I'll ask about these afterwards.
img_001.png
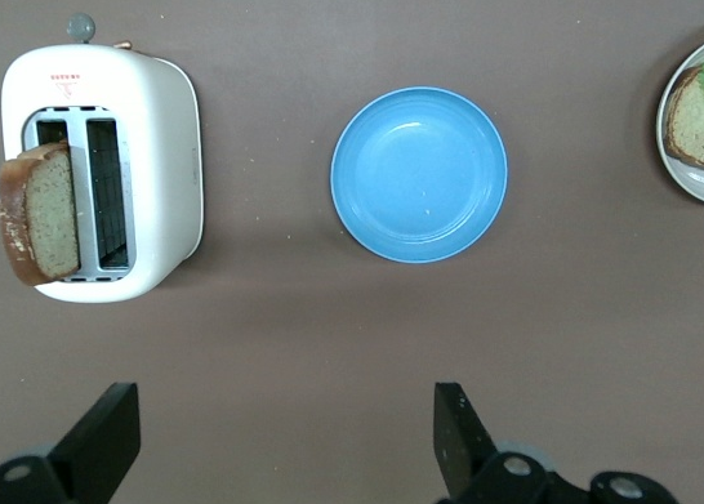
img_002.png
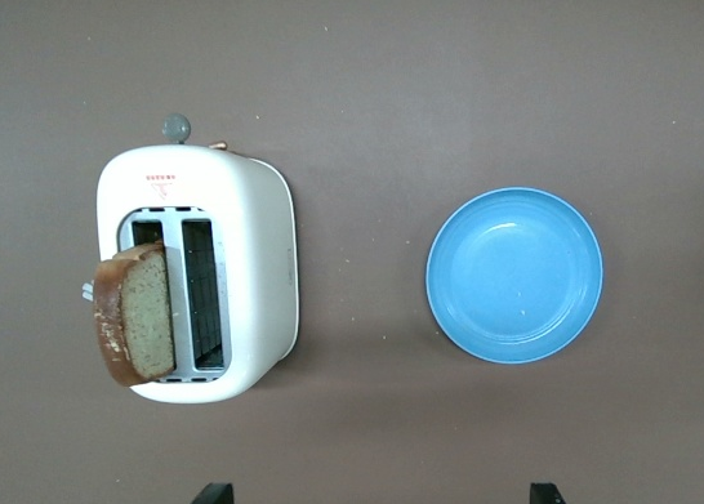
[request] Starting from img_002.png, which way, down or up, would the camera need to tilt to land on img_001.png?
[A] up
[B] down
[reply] [B]
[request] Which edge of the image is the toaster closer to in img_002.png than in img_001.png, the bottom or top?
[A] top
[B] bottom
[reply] [B]
